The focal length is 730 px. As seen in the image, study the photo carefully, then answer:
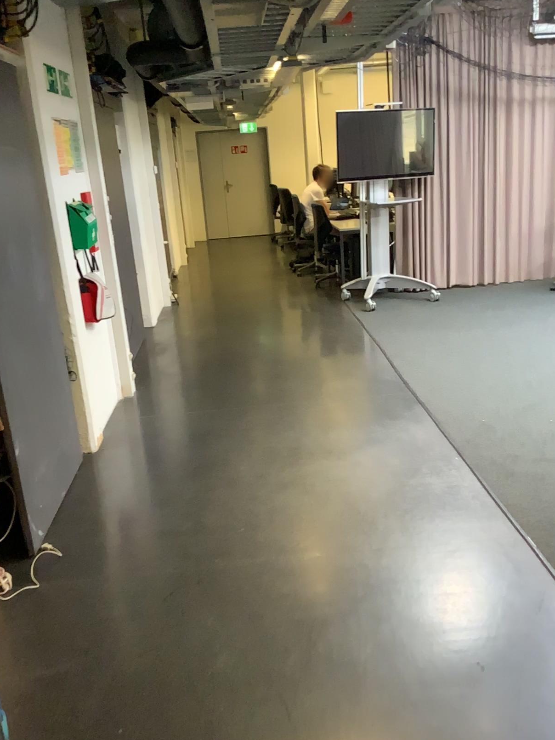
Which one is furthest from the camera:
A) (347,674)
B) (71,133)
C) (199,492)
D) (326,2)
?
(71,133)

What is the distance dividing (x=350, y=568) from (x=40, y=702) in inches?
46.8

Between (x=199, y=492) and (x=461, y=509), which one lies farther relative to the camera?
(x=199, y=492)

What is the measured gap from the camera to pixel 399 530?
10.1 ft

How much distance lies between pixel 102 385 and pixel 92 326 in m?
0.40

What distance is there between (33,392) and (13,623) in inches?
42.9

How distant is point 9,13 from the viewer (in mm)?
3436

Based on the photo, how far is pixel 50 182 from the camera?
3.81 m

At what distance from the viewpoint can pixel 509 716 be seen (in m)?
2.05

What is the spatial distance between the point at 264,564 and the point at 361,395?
205cm

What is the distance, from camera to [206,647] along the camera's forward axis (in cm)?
243

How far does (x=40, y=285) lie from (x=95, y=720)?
207cm

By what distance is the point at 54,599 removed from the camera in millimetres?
2776

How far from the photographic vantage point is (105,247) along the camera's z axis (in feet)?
15.7

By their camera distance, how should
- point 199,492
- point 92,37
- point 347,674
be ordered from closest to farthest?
point 347,674
point 199,492
point 92,37

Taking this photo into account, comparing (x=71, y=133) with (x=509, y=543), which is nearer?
(x=509, y=543)

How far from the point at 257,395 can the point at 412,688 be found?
2.91 m

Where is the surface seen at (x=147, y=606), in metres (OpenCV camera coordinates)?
(-0.48, 0.86, 2.68)

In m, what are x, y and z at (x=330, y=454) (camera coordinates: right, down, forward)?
(0.28, 0.45, 3.90)

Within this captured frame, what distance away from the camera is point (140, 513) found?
3.40 meters

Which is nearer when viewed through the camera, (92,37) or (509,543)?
(509,543)

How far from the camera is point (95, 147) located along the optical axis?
4726mm

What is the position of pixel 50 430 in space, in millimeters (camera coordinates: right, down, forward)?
(-1054, 280, 3418)
